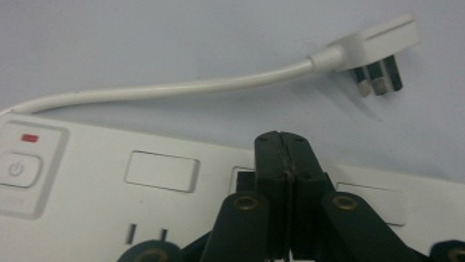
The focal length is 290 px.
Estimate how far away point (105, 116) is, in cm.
15.4
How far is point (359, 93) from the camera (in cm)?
16.2
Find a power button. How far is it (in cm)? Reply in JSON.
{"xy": [18, 166], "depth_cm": 12.0}
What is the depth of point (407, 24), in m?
0.136
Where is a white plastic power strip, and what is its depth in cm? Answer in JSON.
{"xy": [81, 189], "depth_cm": 12.0}
